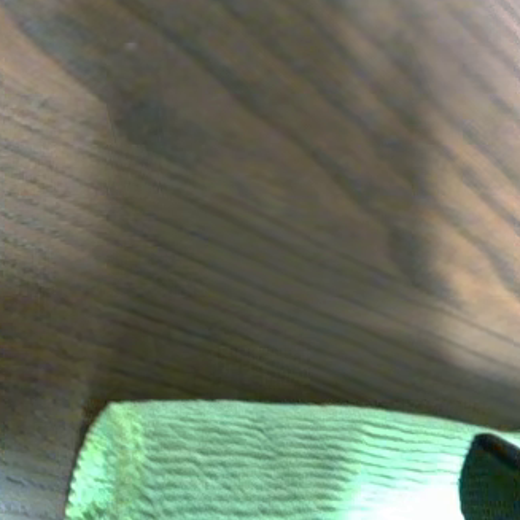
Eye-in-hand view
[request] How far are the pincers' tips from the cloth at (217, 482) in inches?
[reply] 0.3 inches.
